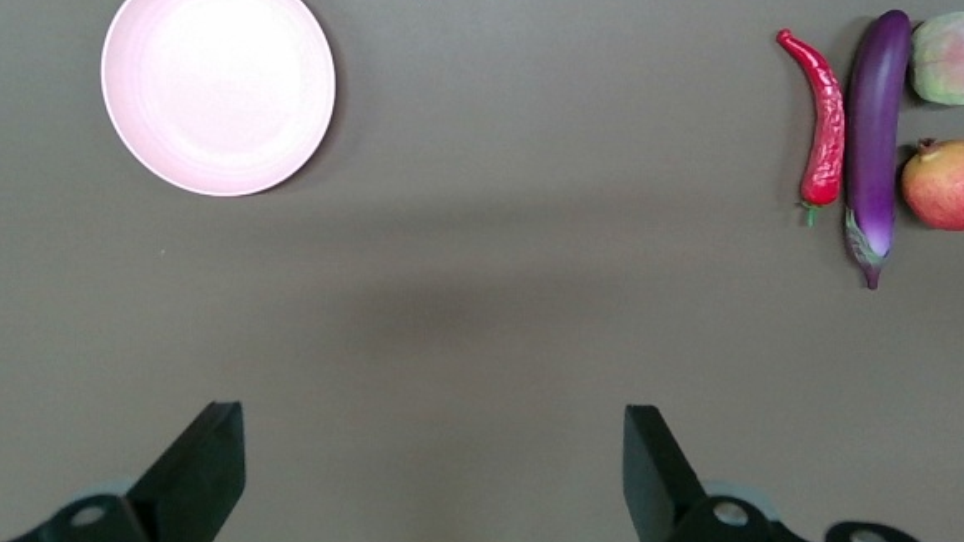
how long the eggplant @ (x=880, y=68) is (cm)?
It measures roughly 22.5 centimeters.
What depth would a depth sensor at the camera report for the pink plate @ (x=218, y=68) (cm)?
Depth: 55.6 centimeters.
Depth estimate for the eggplant @ (x=880, y=68), please. Measure in cm.
It's roughly 54.2 centimeters from the lens.
How far from the camera would you say the chili @ (x=821, y=185) is (cm)?
The camera is 56.2 centimeters from the chili @ (x=821, y=185).
